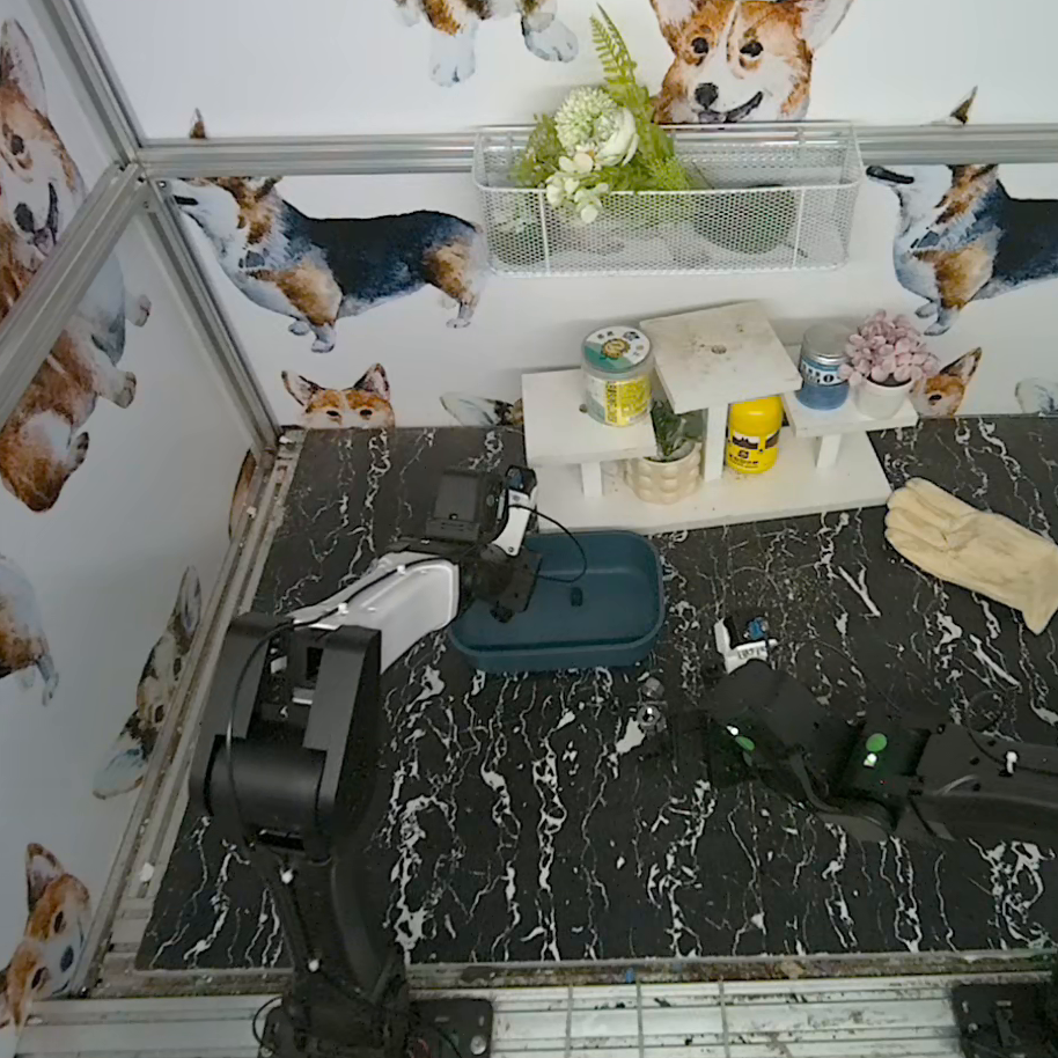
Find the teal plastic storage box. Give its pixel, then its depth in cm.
(596, 601), 105.4 cm
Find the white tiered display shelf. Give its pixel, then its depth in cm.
(728, 428), 109.9 cm
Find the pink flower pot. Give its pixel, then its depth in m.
(883, 361), 0.946 m
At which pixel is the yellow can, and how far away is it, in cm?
(756, 425), 109.5 cm
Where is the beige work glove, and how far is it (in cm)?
(1007, 564), 108.4 cm
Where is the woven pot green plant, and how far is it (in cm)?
(671, 475), 108.1 cm
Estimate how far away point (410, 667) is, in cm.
99.8
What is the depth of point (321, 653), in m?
0.52
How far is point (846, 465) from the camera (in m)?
1.18
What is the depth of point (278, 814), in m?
0.51
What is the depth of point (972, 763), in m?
0.56
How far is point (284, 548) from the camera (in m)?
1.11
